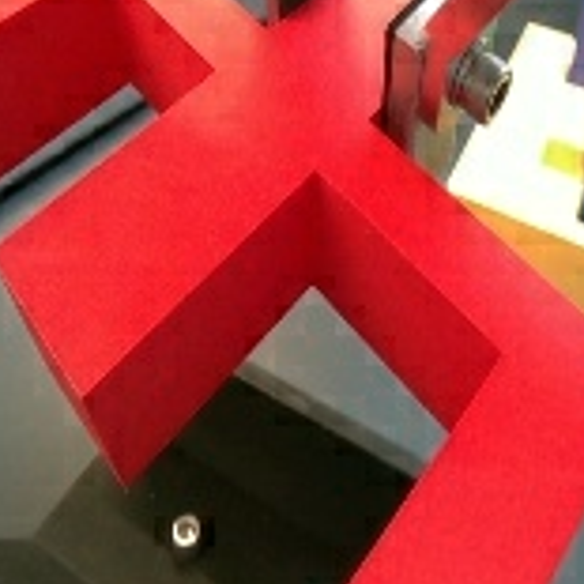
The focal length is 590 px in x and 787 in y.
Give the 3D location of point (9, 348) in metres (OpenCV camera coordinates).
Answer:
(-0.128, 0.019, 0.274)

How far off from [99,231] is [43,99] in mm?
59

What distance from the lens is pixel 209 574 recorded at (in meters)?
0.205

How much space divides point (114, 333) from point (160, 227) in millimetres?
17

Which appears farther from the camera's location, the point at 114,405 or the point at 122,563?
the point at 122,563

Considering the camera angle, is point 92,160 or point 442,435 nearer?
point 442,435

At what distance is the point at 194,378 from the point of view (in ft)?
0.381

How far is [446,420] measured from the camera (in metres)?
0.120

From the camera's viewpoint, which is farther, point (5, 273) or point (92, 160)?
point (92, 160)

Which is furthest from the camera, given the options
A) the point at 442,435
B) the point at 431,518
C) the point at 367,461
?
the point at 442,435

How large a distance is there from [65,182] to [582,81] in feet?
1.085

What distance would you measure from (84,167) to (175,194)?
0.285m

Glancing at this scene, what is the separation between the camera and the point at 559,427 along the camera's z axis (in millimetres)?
93

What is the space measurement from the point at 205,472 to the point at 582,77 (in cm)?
30.4

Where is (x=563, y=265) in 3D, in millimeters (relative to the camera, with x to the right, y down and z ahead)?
(125, -9, 264)

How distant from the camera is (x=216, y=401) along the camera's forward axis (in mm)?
212

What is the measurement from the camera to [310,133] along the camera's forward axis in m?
0.118

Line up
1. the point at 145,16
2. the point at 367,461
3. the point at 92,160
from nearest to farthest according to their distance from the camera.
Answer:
the point at 145,16, the point at 367,461, the point at 92,160

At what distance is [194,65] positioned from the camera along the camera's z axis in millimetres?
133

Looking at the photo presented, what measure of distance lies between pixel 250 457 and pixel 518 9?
0.428 m

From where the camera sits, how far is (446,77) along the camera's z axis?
0.110 m

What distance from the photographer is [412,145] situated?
12.6 cm

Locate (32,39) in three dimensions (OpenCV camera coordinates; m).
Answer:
(-0.062, -0.045, 0.141)
